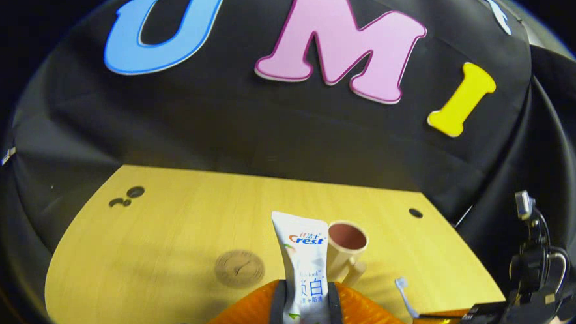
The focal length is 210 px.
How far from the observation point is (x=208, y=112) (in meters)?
0.481

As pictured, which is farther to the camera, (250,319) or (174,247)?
(174,247)

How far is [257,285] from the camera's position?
300 millimetres

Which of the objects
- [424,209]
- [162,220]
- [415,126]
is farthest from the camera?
[424,209]

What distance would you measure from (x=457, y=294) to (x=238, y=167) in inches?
27.90

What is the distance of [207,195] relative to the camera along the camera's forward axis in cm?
51.6

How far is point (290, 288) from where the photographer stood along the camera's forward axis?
0.361ft

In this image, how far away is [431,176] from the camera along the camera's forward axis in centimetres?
61.9

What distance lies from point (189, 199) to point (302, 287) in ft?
1.503

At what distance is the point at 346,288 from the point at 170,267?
339 mm

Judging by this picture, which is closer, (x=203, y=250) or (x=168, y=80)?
(x=203, y=250)

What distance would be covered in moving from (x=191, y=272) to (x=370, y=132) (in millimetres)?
557

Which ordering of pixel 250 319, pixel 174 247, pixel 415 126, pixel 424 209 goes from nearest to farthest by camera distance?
pixel 250 319 → pixel 174 247 → pixel 415 126 → pixel 424 209

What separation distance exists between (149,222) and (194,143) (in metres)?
0.262

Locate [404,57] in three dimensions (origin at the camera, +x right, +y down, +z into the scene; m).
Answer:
(0.271, -0.313, 0.399)

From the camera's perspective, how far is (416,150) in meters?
0.562

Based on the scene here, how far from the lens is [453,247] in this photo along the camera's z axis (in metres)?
0.426

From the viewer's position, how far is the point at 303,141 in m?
0.556

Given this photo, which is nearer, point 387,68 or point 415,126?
point 387,68

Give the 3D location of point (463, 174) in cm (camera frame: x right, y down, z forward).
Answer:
(68.0, 2.2, 60.5)

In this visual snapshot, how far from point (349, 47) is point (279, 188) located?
0.466 metres

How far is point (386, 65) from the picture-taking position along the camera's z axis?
16.45 inches

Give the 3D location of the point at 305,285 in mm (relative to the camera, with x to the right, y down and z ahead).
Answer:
(9, 87, 108)
